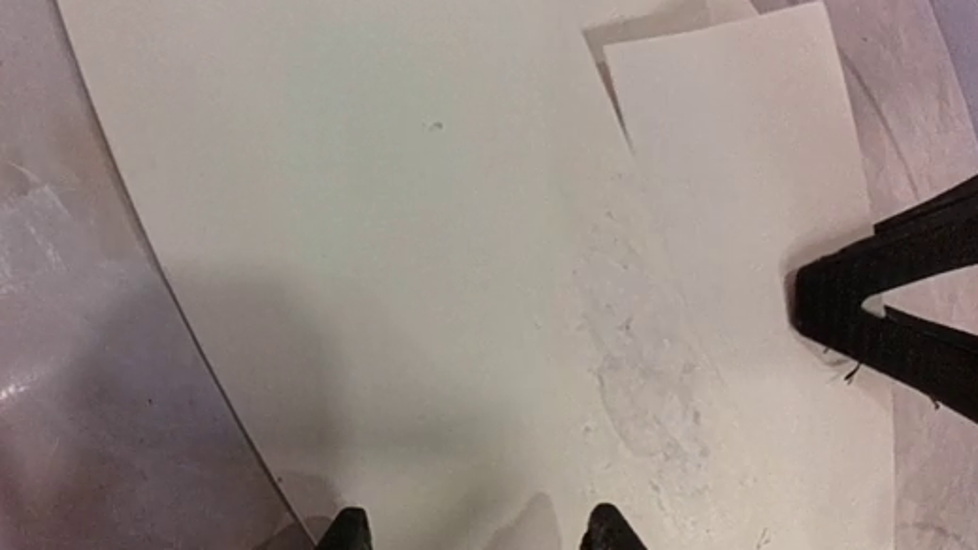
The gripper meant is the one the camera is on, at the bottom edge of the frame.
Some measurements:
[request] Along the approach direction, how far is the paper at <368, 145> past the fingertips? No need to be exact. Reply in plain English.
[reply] For the fingertips to be even with the paper at <368, 145>, the arm must advance 0.04 meters.
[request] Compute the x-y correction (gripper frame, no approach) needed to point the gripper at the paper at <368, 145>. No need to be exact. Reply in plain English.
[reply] In the end effector's frame, pointing the fingers straight at the paper at <368, 145> calls for a shift of 0.02 meters left and 0.05 meters up.
